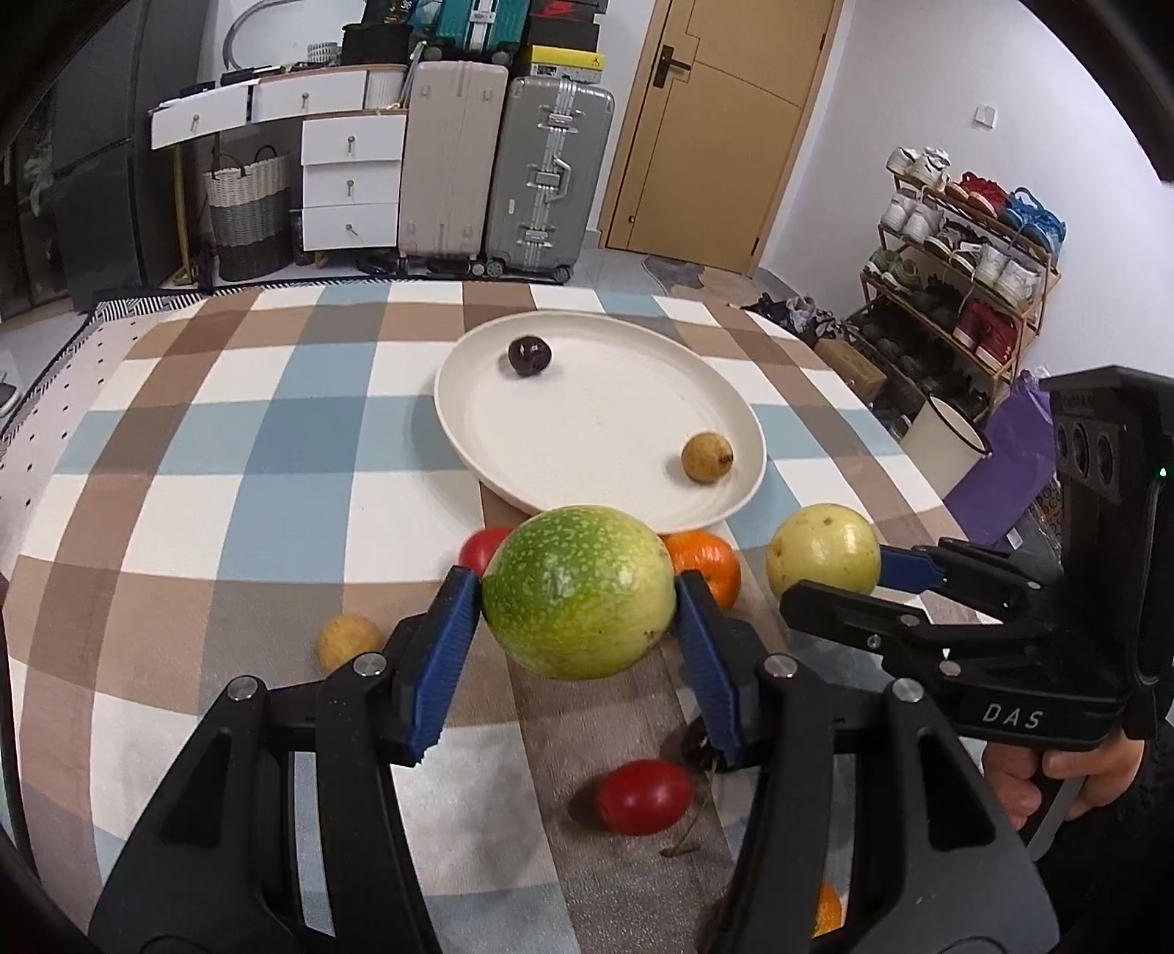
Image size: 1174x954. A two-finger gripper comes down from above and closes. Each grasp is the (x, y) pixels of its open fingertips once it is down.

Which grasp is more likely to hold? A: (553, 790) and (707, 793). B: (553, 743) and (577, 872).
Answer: A

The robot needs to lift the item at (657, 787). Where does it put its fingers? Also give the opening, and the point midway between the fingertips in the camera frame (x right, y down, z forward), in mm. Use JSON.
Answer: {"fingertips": [[624, 738], [643, 861]], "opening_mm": 50, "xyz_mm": [21, 119, 124]}

